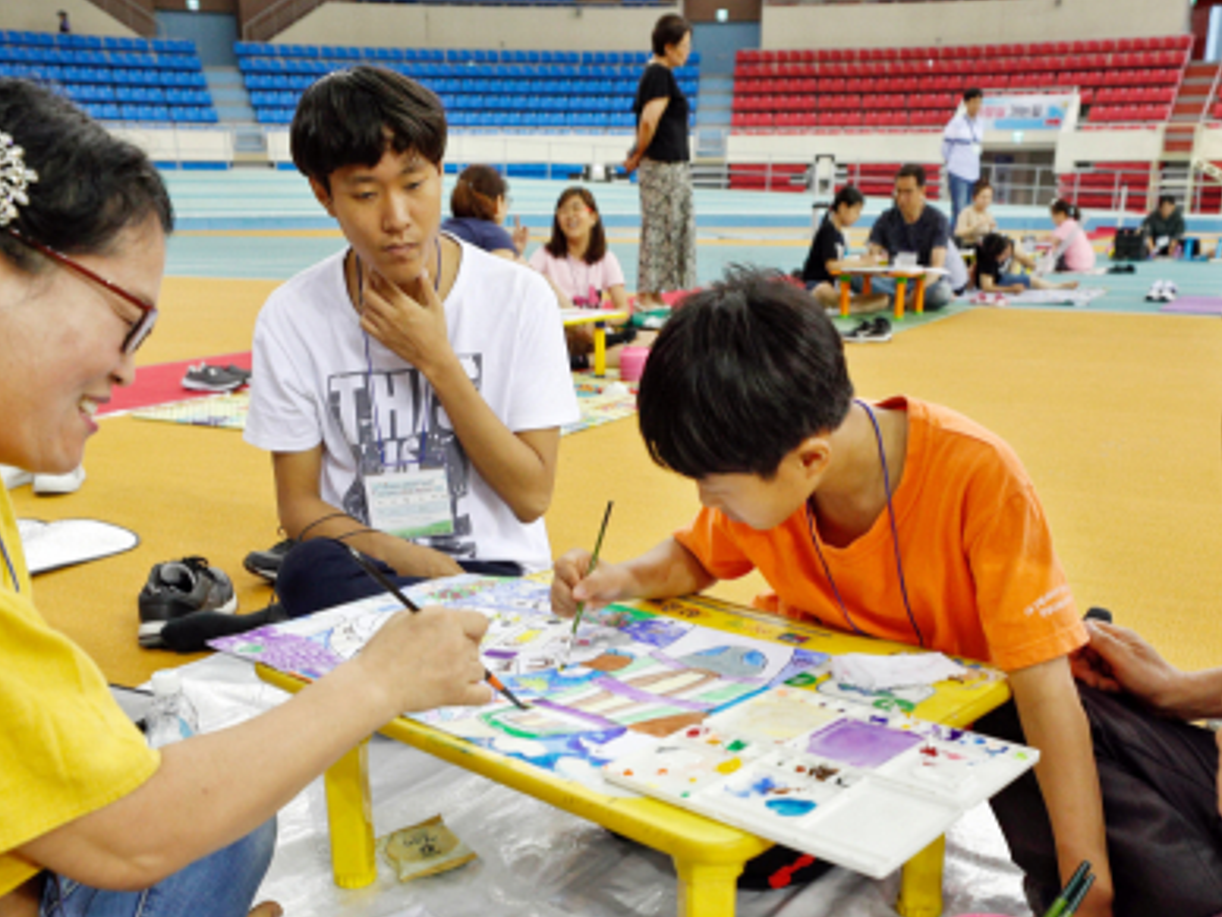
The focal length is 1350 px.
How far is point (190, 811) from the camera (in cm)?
88.8
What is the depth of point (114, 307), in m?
0.947
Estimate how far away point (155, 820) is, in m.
0.872
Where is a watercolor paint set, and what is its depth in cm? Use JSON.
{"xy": [826, 776], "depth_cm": 111.0}
